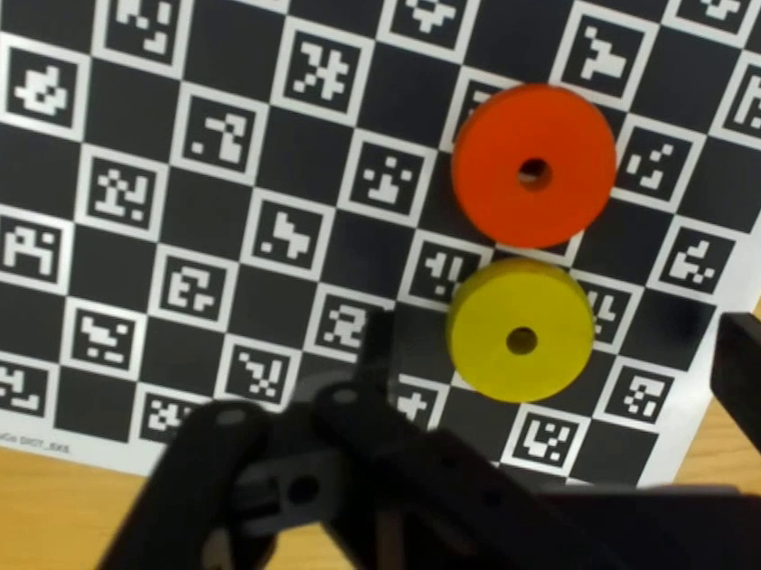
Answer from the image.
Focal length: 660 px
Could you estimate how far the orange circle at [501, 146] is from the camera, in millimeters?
146mm
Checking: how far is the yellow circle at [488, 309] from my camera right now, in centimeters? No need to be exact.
16cm
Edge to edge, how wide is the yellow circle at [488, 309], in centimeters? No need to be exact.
4cm
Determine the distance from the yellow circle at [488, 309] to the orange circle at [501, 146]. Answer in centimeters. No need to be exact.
4cm
